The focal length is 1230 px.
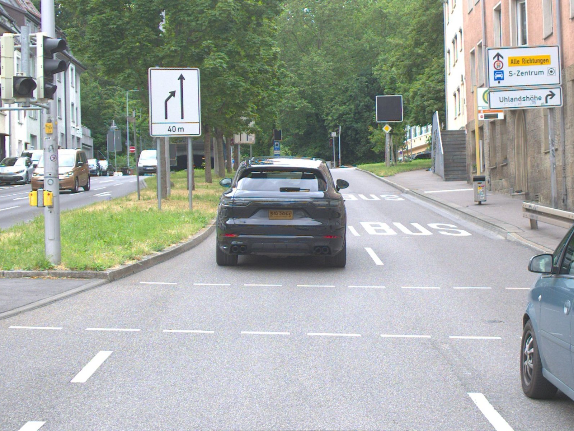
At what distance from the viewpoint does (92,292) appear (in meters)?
15.2

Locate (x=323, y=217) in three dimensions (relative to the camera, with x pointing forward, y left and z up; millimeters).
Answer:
(17465, -512, -22)

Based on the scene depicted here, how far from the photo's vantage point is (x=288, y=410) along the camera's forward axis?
8.62 metres

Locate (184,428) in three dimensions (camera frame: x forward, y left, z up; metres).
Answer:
(8.01, 0.67, -1.37)

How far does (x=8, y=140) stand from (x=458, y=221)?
167 ft

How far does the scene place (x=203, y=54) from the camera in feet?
113

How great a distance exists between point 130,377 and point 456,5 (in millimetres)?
61893

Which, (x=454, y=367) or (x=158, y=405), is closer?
(x=158, y=405)

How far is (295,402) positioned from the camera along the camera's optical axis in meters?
8.93

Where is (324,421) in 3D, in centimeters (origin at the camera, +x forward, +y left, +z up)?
(830, -25, -138)

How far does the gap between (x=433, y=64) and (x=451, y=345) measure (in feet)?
225

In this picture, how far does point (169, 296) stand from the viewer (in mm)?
15036

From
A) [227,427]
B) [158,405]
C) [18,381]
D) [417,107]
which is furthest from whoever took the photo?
[417,107]

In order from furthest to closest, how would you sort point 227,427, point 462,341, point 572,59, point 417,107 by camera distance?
point 417,107
point 572,59
point 462,341
point 227,427

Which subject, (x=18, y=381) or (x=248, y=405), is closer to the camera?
(x=248, y=405)

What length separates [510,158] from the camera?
40.4 m

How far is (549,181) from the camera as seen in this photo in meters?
33.7

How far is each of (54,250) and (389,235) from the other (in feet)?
28.9

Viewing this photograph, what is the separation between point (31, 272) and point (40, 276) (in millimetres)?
140

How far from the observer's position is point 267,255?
17.6m

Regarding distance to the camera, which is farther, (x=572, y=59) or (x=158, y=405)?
(x=572, y=59)

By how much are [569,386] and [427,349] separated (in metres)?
3.18

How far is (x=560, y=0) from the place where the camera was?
32.6 meters
